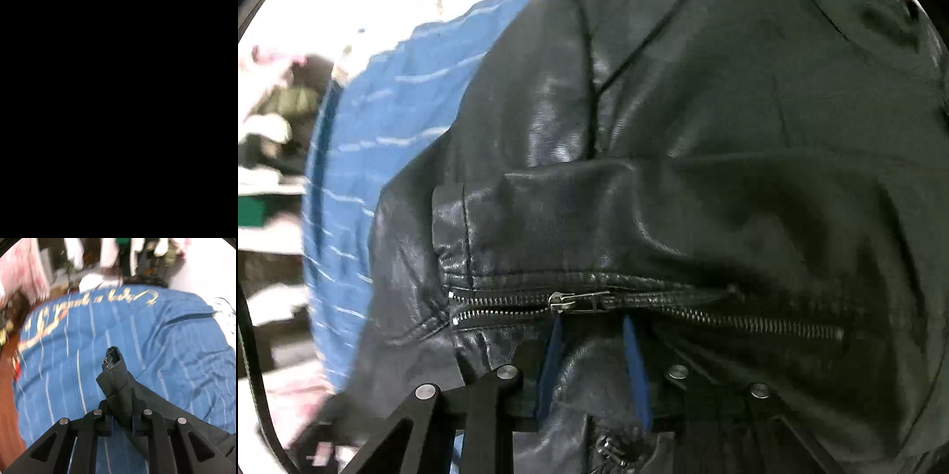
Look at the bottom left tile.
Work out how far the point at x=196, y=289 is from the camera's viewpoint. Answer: Approx. 88.7 cm.
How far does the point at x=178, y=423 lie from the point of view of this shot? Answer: Approx. 5.9 cm.
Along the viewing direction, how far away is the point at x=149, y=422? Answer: Approx. 6.7 cm.
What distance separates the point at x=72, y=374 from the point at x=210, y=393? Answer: Approx. 38.4 cm.
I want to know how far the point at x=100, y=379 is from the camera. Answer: Approx. 7.9 cm.
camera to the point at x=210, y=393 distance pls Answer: Approx. 23.5 cm.
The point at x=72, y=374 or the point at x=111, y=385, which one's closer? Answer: The point at x=111, y=385.
